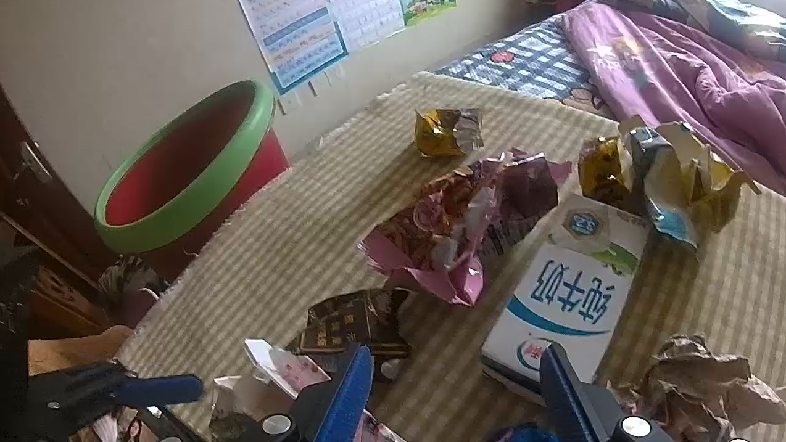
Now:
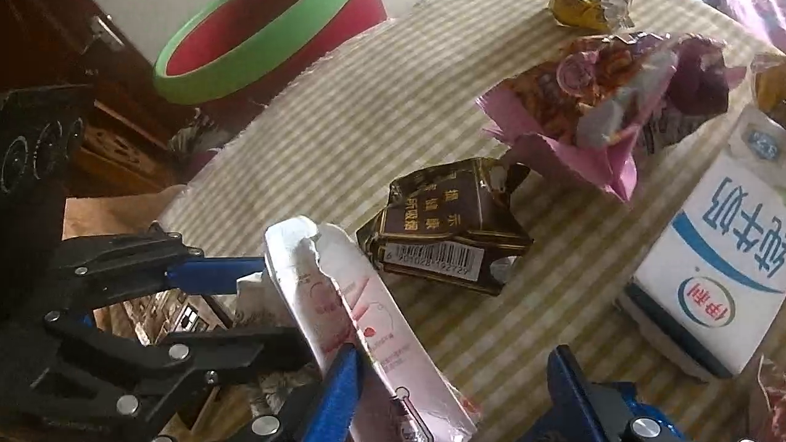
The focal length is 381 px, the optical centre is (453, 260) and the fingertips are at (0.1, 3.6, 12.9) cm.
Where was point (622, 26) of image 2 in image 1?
[474, 147]
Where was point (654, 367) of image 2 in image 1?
[528, 413]
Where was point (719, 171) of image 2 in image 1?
[542, 257]
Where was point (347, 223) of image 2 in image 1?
[279, 346]
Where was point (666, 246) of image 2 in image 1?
[503, 324]
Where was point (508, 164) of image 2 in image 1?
[390, 290]
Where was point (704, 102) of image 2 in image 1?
[538, 202]
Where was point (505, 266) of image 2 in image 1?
[392, 367]
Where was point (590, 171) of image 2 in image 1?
[442, 289]
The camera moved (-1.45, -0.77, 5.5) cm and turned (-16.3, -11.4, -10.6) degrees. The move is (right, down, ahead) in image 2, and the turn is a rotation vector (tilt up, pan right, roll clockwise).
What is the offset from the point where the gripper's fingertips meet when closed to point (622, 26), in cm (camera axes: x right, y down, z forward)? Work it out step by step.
Match in image 1: (474, 147)
Lens distortion: too large to triangulate
Depth ≈ 19.6 cm
Right of the camera ≈ 11.0 cm
Down from the camera ≈ -15.3 cm
Offset = (right, down, depth) − fingertips = (11.0, -15.3, 19.6) − (0.1, 3.6, 12.9) = (10.9, -18.9, 6.7) cm
Between the fingers? no
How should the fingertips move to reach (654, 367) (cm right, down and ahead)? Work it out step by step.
Match in image 1: (528, 413)
Lens distortion: too large to triangulate
Depth ≈ 13.1 cm
Right of the camera ≈ 7.9 cm
Down from the camera ≈ 4.2 cm
Offset = (right, down, depth) − fingertips = (7.9, 4.2, 13.1) − (0.1, 3.6, 12.9) = (7.8, 0.6, 0.2) cm
Between the fingers? no
